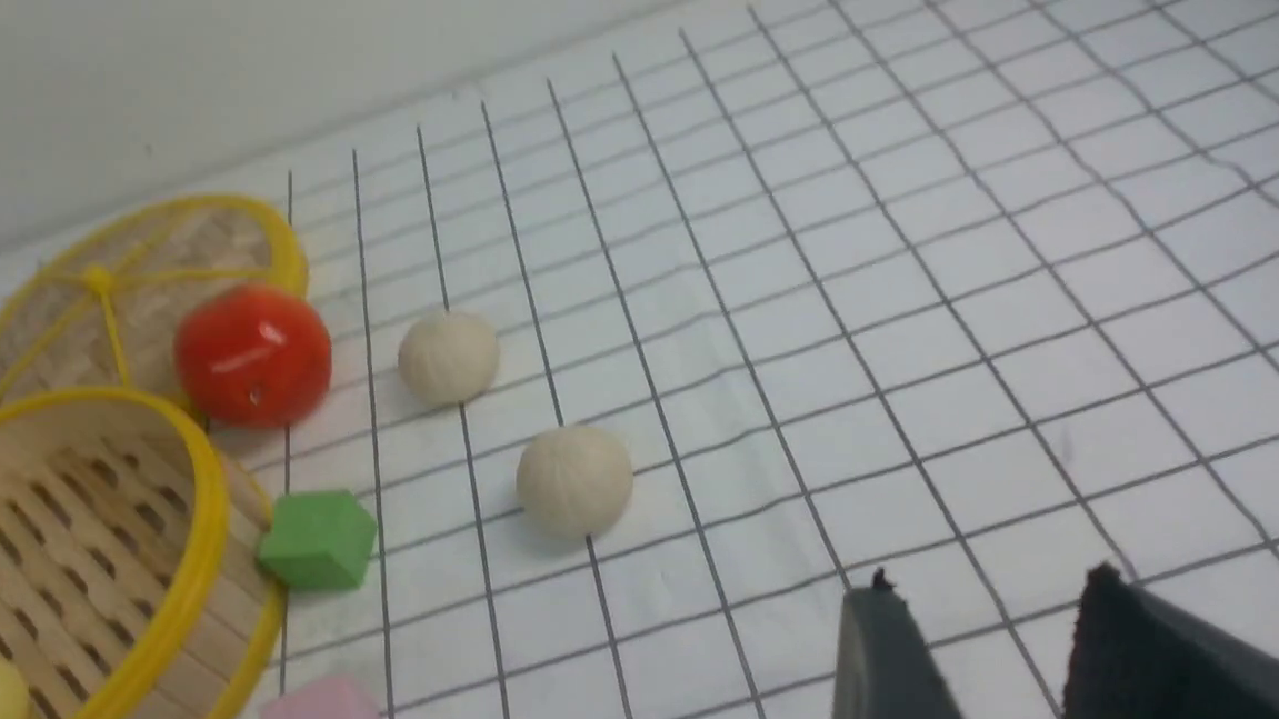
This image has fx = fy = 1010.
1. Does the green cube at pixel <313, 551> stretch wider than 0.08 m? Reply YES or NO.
NO
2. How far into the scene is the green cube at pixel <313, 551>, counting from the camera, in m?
0.440 m
